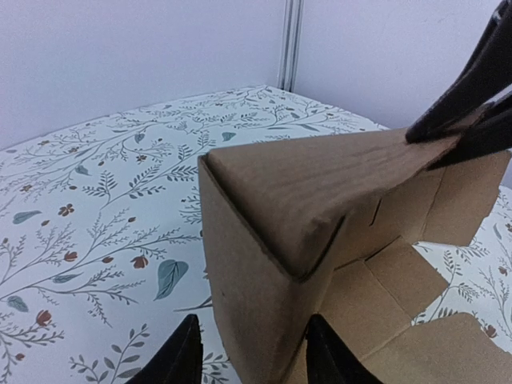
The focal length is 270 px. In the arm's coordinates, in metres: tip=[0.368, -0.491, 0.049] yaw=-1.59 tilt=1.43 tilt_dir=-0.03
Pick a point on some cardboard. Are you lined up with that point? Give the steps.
Cardboard: at (314, 220)
Going straight down, the gripper lands at: (254, 328)
Error right in the image ≈ 0.006 m
Error up in the image ≈ -0.013 m (as if seen from straight overhead; perspective puts the point's pixel above the landing spot)
Image right, in the arm's axes = (cos(yaw), sin(yaw)) = (cos(-1.59), sin(-1.59)) = (-0.019, -1.000)
Image up, in the arm's axes = (-sin(yaw), cos(yaw)) = (1.000, -0.019)
Move = error right × image right + error up × image up = 0.006 × (-0.019, -1.000) + (-0.013) × (1.000, -0.019) = (-0.013, -0.006) m
Goal = tip + move = (0.368, -0.491) + (-0.013, -0.006) = (0.355, -0.497) m
Length of the move = √((-0.013)² + (-0.006)²) = 0.014 m
Lined up (within 0.02 m)? 0.014 < 0.02, so yes
